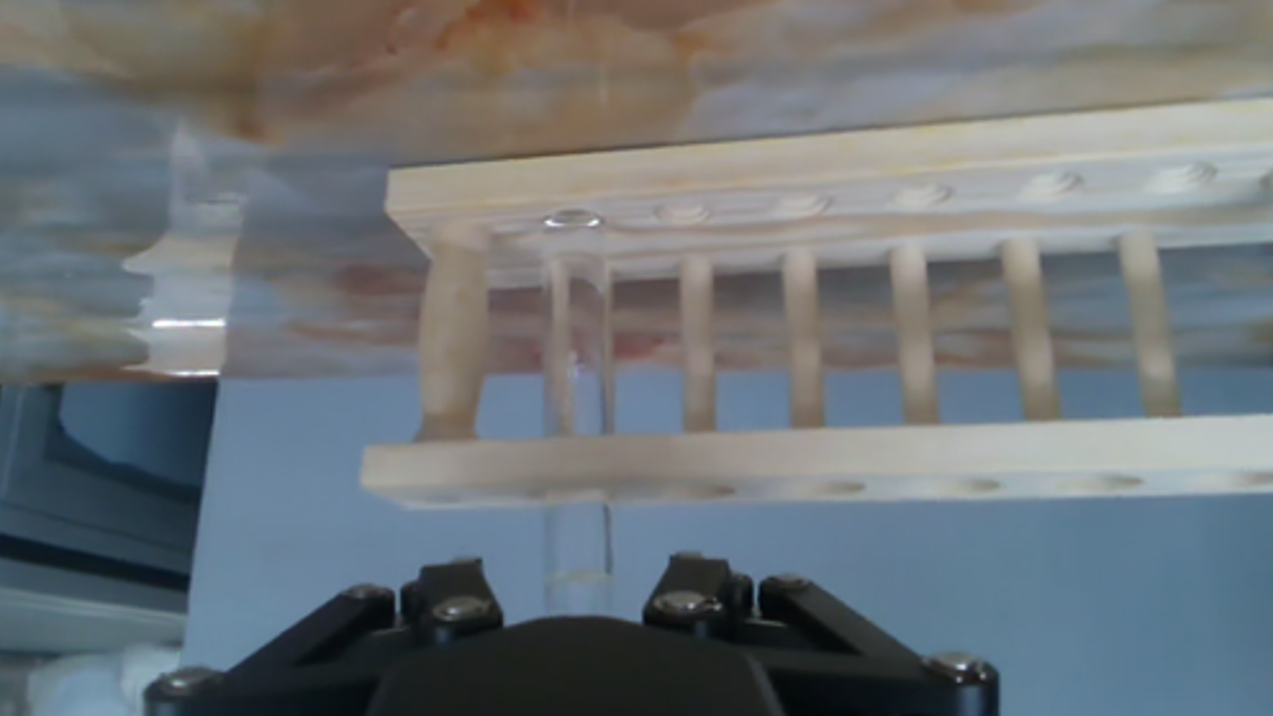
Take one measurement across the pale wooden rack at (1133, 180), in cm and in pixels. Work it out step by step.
Physical span ~ 8.3 cm
Edge pixels: (880, 131), (890, 498)
Apparent span = sqrt((890 - 880)**2 + (498 - 131)**2) = 367 px
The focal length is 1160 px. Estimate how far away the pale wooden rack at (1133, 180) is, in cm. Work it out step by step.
Distance from the camera = focal length * physical span / apparent span = 1160 * 8.3 / 367 = 26.2 cm
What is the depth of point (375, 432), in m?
0.635
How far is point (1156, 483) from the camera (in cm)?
25.0
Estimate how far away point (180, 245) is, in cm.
34.5
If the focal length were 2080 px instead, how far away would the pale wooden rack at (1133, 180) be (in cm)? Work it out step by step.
Distance from the camera = focal length * physical span / apparent span = 2080 * 8.3 / 367 = 47.0 cm
